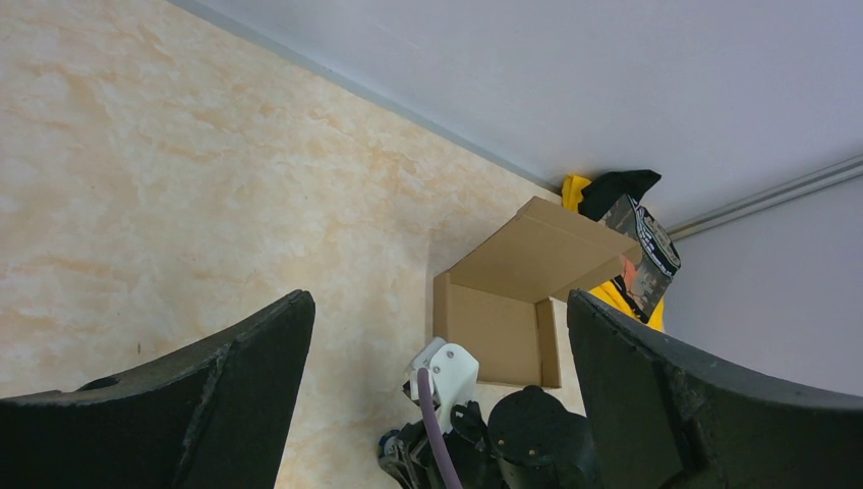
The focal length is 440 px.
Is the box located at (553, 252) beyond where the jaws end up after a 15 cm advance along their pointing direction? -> Yes
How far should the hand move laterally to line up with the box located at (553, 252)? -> 0.144 m right
